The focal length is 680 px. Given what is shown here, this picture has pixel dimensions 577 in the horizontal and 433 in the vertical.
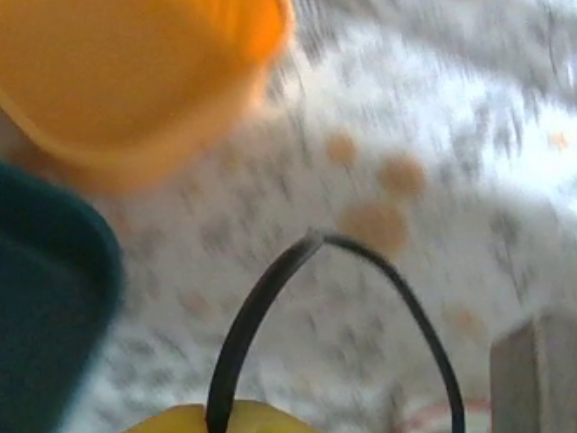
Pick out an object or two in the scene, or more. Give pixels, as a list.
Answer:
- black wire (313, 239)

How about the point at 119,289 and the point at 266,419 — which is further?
the point at 119,289

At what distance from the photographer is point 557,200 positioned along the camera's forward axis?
0.413 metres

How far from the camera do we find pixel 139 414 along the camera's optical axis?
328 millimetres

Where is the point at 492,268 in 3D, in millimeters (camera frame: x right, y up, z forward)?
(111, -28, 389)

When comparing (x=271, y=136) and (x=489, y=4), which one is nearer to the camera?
(x=271, y=136)

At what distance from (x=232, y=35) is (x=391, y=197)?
0.462ft

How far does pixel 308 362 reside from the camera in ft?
1.153

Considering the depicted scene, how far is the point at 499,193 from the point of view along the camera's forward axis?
0.410 m

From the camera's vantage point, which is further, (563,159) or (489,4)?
(489,4)

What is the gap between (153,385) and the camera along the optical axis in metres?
0.335

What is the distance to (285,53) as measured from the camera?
0.436 m

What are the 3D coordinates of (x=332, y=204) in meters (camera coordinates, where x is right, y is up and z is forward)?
(0.024, 0.007, 0.393)

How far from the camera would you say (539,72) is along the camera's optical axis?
17.87 inches

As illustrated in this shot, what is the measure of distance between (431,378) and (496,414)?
17.4cm

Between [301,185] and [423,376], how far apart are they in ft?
0.402

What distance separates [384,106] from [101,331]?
226 millimetres

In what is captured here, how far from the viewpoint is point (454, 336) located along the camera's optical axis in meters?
0.368
